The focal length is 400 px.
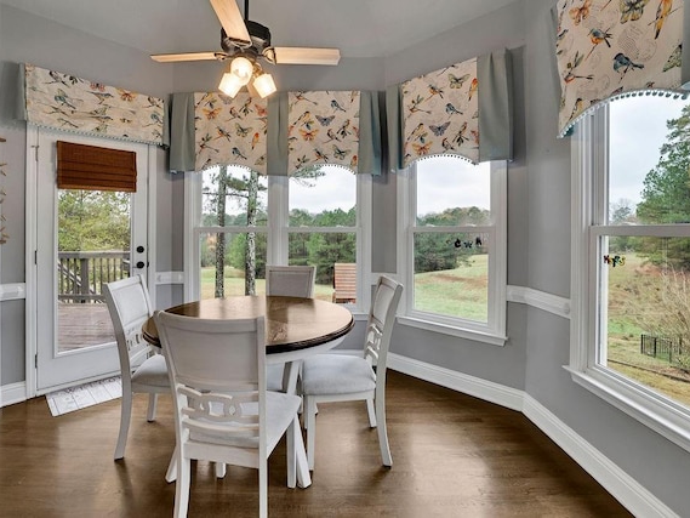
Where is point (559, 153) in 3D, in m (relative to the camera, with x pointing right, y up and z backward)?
(1.23, 0.61, -2.32)

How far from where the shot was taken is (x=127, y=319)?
6.95ft

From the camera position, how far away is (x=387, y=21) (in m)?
3.20

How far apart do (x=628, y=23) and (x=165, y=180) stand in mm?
3382

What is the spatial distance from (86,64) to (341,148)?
209 cm

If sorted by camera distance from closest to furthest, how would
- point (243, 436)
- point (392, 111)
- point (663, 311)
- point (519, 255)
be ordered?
point (243, 436)
point (663, 311)
point (519, 255)
point (392, 111)

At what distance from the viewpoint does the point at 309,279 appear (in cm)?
301

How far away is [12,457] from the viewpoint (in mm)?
2063

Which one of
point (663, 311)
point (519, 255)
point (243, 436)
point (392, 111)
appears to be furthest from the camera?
point (392, 111)

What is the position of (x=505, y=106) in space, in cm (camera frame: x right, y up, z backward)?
(108, 103, -271)

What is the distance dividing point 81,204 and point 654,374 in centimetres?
379

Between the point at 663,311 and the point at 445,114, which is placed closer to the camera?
the point at 663,311

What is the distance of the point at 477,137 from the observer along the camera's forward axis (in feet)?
9.24

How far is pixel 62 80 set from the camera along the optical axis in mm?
2896

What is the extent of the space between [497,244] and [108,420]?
9.39ft

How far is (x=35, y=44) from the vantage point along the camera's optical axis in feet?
9.21

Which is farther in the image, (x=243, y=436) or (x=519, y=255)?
(x=519, y=255)

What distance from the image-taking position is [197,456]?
1473mm

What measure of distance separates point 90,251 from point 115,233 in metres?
0.24

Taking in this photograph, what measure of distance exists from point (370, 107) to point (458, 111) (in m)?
0.78

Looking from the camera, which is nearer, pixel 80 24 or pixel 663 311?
pixel 663 311

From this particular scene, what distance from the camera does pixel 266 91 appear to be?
227 cm

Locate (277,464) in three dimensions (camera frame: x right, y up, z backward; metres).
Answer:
(-0.35, -1.06, -2.04)
